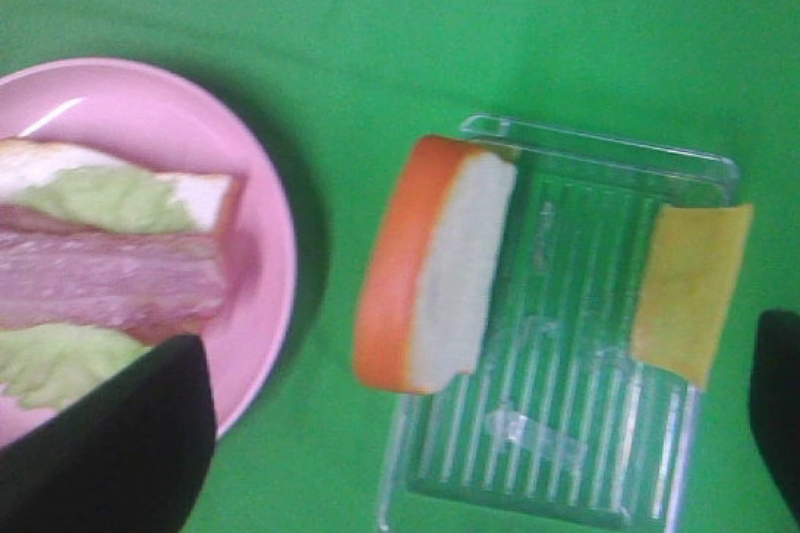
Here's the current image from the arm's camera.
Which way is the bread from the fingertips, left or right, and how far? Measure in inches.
0.3 inches left.
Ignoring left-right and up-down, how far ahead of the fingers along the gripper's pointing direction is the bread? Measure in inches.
5.2 inches in the pointing direction.
